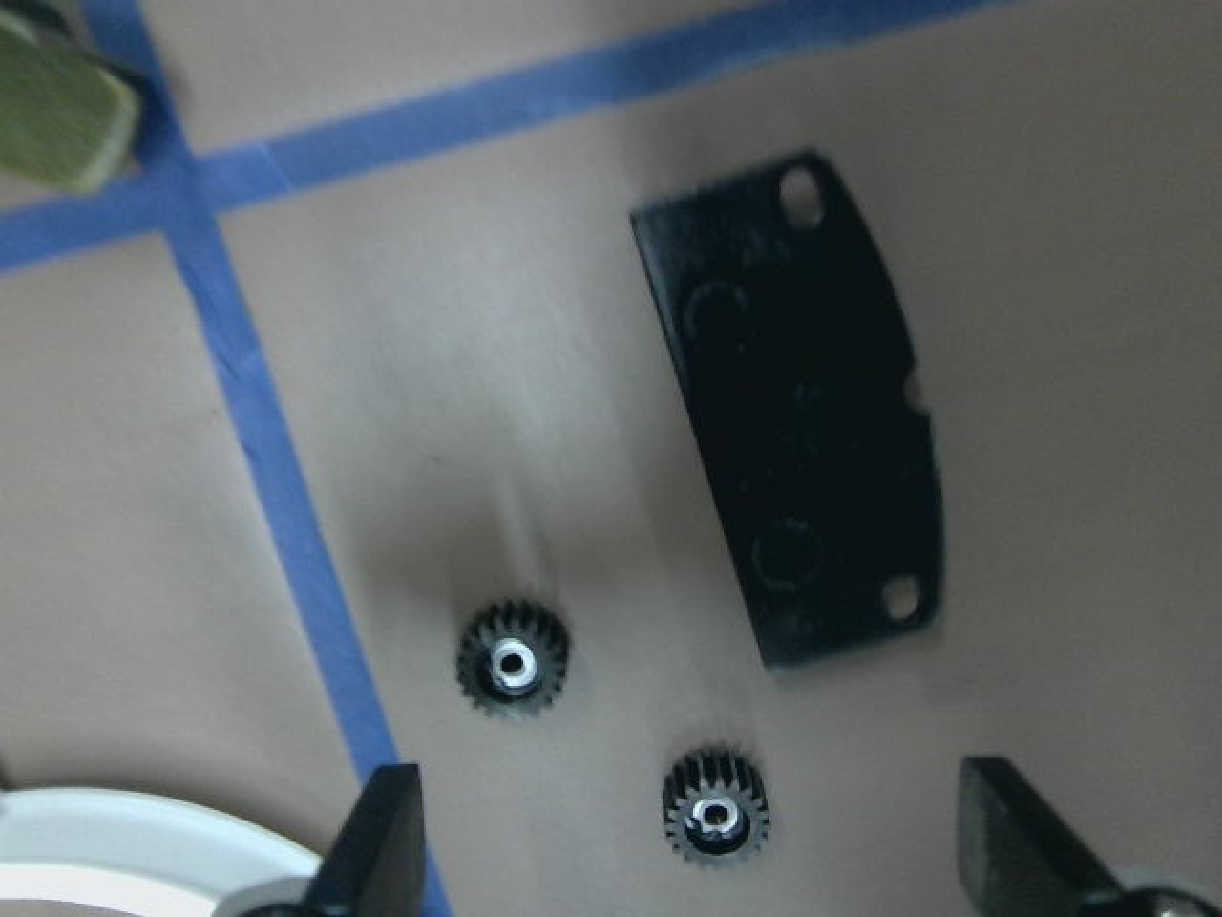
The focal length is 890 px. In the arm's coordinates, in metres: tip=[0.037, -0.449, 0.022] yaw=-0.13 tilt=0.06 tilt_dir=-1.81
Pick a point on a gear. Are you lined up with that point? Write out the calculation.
Gear: at (715, 803)
Spot straight below the gripper: (677, 721)
Gap right in the image ≈ 0.007 m
Gap up in the image ≈ -0.017 m
Image right, in the arm's axes = (cos(yaw), sin(yaw)) = (cos(-0.13), sin(-0.13)) = (0.992, -0.130)
Image up, in the arm's axes = (-sin(yaw), cos(yaw)) = (0.130, 0.992)
Move = gap right × image right + gap up × image up = 0.007 × (0.992, -0.130) + (-0.017) × (0.130, 0.992) = (0.005, -0.018) m
Goal = tip + move = (0.037, -0.449) + (0.005, -0.018) = (0.042, -0.467) m
Distance to move = √(0.005² + (-0.018)²) = 0.019 m
Lined up (within 0.02 m)? 0.019 < 0.02, so yes
